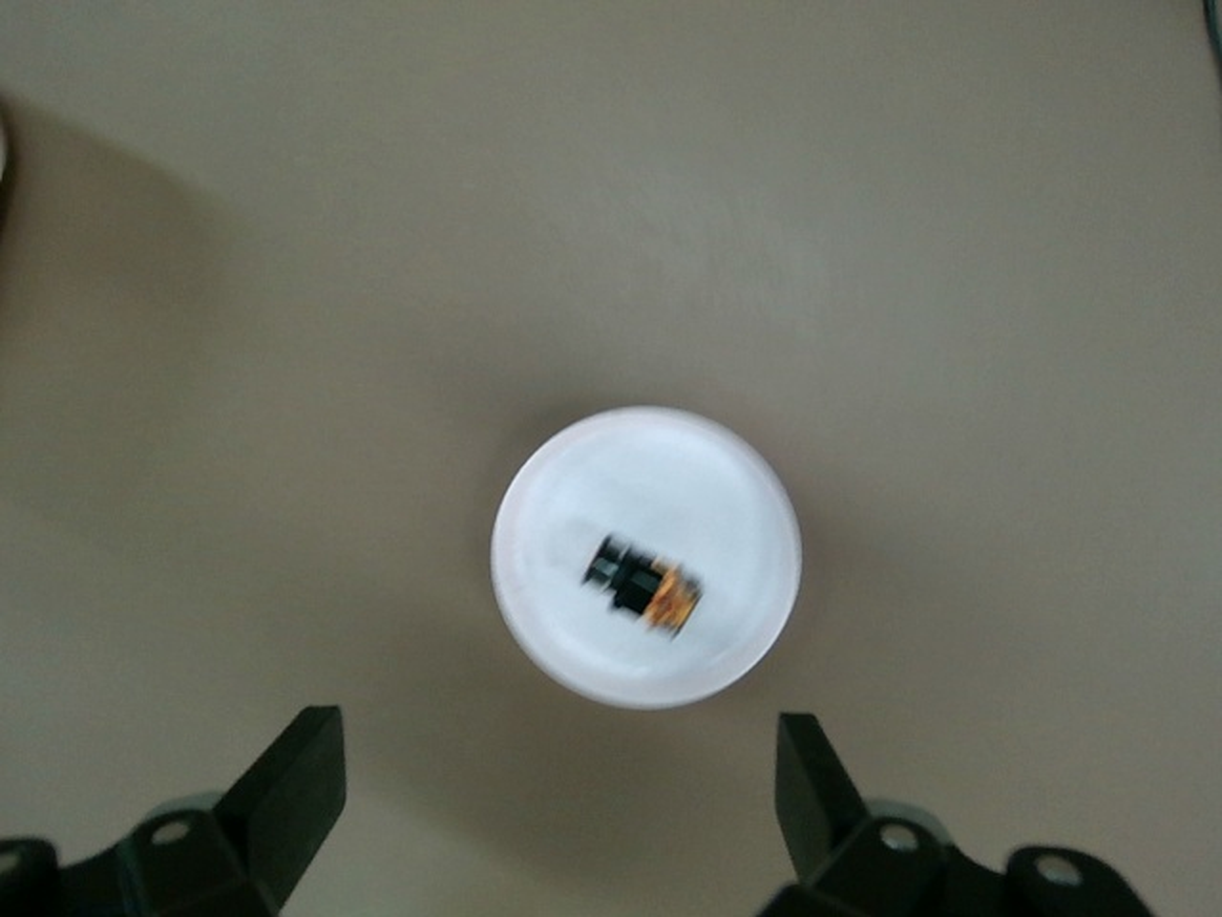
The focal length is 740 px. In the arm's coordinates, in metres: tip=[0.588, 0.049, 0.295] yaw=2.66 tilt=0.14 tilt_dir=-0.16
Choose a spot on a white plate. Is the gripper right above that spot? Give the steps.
White plate: at (659, 478)
Going straight down, the gripper lands at: (657, 485)
Error right in the image: about 0.001 m
Error up in the image: about 0.004 m
Image right, in the arm's axes = (cos(yaw), sin(yaw)) = (cos(2.66), sin(2.66)) = (-0.886, 0.463)
Image up, in the arm's axes = (-sin(yaw), cos(yaw)) = (-0.463, -0.886)
Move = error right * image right + error up * image up = 0.001 * (-0.886, 0.463) + 0.004 * (-0.463, -0.886) = (-0.003, -0.003) m
Target = tip + move = (0.588, 0.049) + (-0.003, -0.003) = (0.585, 0.046) m
Length of the move = sqrt((-0.003)^2 + (-0.003)^2) = 0.004 m
Lined up (within 0.02 m)? 0.004 < 0.02, so yes
